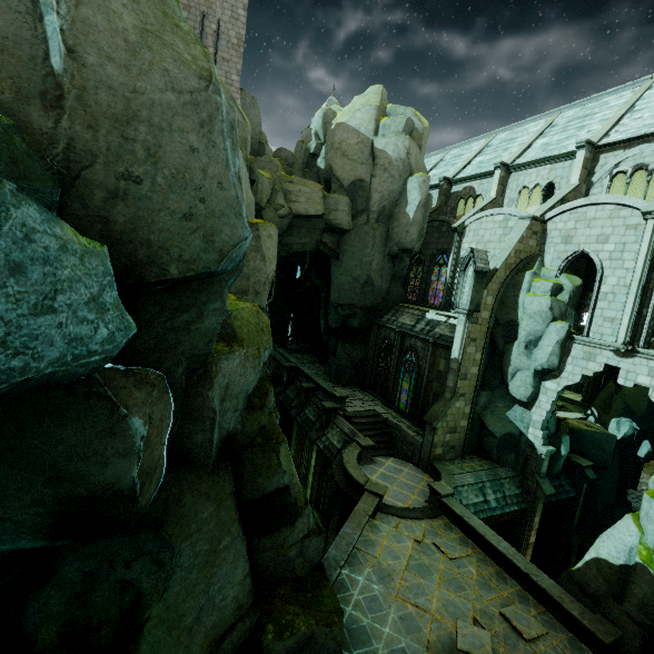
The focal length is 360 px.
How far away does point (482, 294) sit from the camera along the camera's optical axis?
785 inches

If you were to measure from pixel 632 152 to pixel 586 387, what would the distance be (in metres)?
21.2

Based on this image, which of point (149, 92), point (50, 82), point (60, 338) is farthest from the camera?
point (149, 92)

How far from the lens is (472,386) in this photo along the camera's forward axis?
21112 millimetres

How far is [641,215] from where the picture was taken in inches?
667

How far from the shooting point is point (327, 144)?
28538 millimetres

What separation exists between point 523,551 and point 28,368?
25.7 m

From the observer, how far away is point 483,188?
29239mm

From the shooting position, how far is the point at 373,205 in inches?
1043

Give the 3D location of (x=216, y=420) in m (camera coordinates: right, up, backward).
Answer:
(-2.80, -2.36, -8.99)

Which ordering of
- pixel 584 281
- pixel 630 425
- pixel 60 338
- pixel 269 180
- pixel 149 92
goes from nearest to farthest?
1. pixel 60 338
2. pixel 149 92
3. pixel 269 180
4. pixel 630 425
5. pixel 584 281

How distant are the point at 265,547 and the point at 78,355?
900 cm

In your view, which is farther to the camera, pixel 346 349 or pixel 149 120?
pixel 346 349

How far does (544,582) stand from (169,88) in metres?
18.0

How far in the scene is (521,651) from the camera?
36.3ft

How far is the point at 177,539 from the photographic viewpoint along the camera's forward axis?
8222 millimetres

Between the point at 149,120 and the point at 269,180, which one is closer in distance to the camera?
the point at 149,120

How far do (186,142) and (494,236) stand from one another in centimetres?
2329

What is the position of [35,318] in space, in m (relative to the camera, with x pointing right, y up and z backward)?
(-2.88, 0.09, -3.49)

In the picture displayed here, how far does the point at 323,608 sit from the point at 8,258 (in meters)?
11.8

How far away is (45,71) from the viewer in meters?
4.23

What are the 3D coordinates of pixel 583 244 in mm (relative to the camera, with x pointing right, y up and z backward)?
(13730, 4459, -19128)
